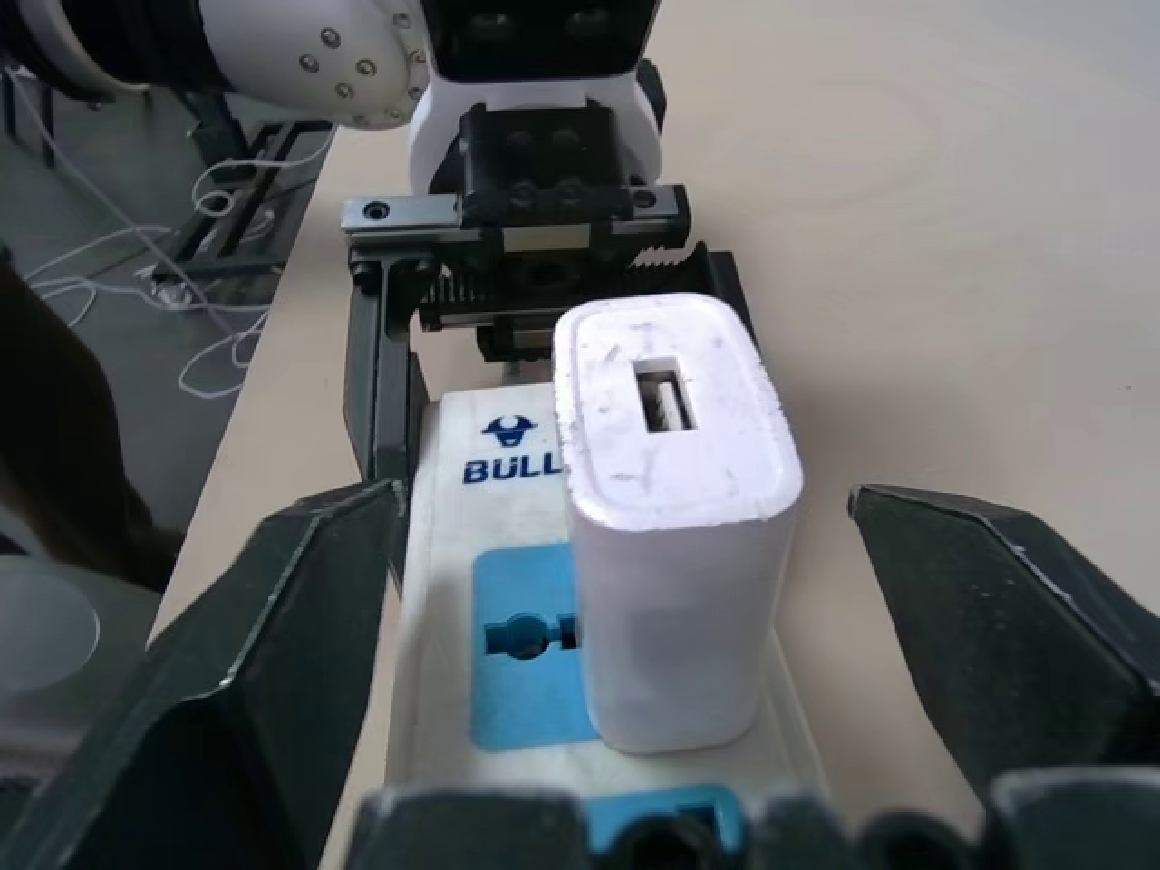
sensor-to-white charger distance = 0.081 m.
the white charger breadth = 0.026 m.
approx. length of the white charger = 0.064 m.
